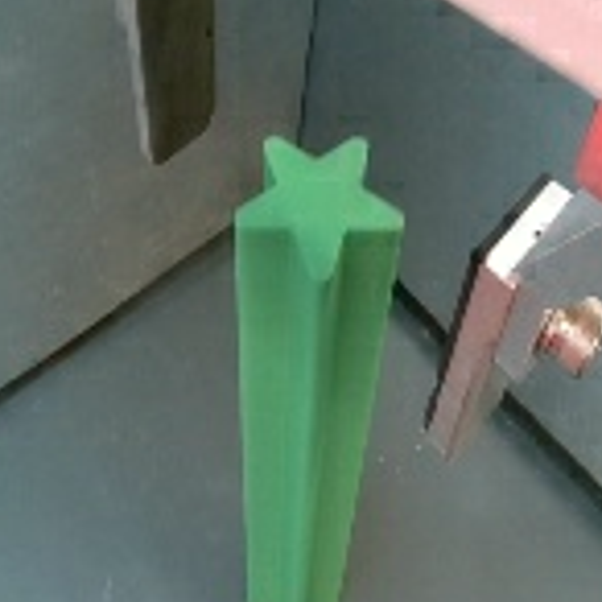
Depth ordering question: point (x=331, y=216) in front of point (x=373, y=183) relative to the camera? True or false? true
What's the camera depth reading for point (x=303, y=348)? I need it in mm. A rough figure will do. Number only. 156
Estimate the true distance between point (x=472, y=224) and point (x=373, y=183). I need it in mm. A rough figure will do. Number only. 57
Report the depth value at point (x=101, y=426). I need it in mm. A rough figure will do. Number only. 284
